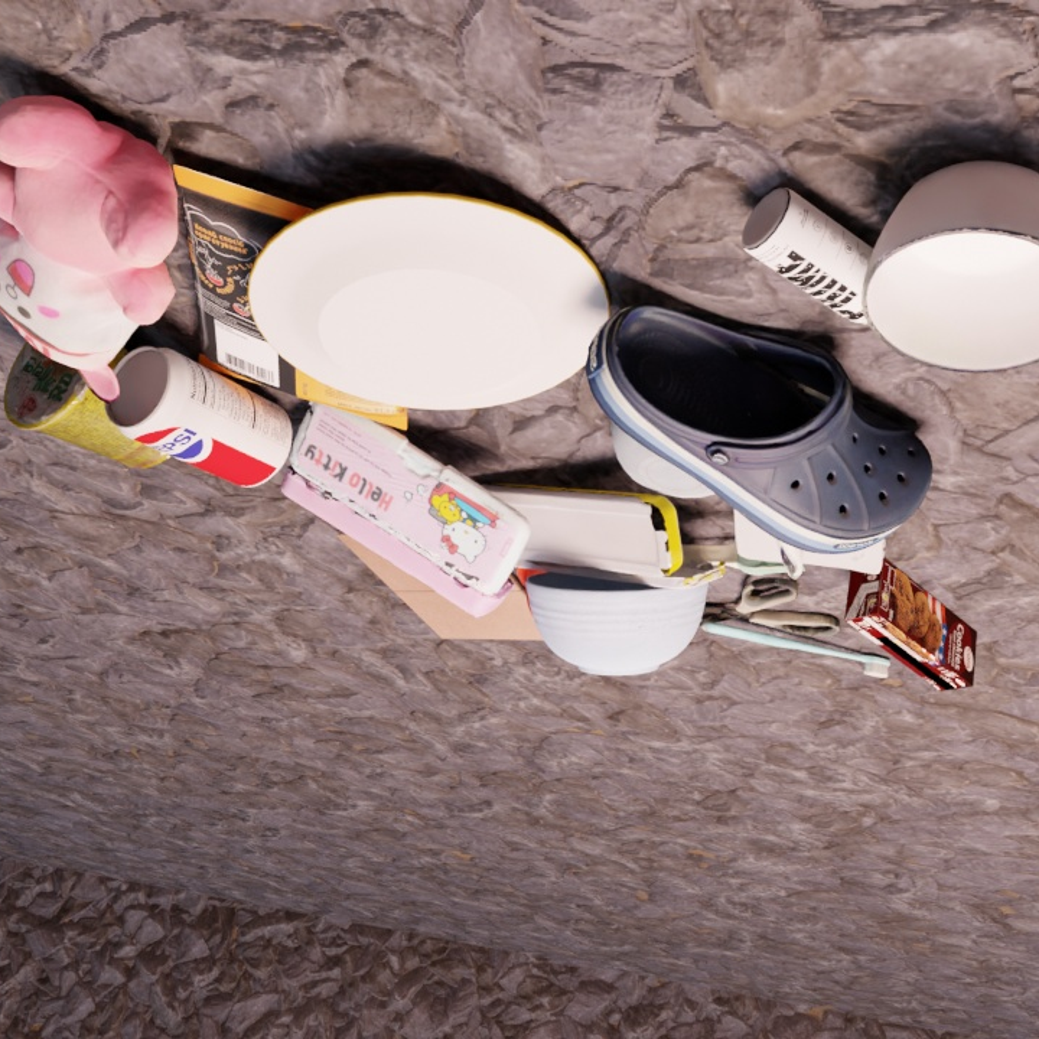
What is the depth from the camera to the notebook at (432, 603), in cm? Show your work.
Opposite edges: (339, 540), (526, 595)
Real span across the line of sight ~ 18.6 cm
Span in the image = sqrt((526 - 339)**2 + (595 - 540)**2) = 195 px
Focal length ~ 1320 px
Depth = focal length * real span / span in the image = 1320 * 18.6 / 195 = 125.9 cm
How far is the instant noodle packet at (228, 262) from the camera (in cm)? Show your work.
Opposite edges: (175, 164), (404, 429)
Real span across the line of sight ~ 23.7 cm
Span in the image = sqrt((404 - 175)**2 + (429 - 164)**2) = 350 px
Depth = focal length * real span / span in the image = 1320 * 23.7 / 350 = 89.4 cm
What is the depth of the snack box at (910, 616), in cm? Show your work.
Opposite edges: (849, 580), (974, 671)
Real span across the line of sight ~ 12.8 cm
Span in the image = sqrt((974 - 849)**2 + (671 - 580)**2) = 155 px
Depth = focal length * real span / span in the image = 1320 * 12.8 / 155 = 109.0 cm
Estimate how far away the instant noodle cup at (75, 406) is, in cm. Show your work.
Opposite edges: (7, 374), (165, 461)
Real span across the line of sight ~ 13.7 cm
Span in the image = sqrt((165 - 7)**2 + (461 - 374)**2) = 180 px
Depth = focal length * real span / span in the image = 1320 * 13.7 / 180 = 100.5 cm
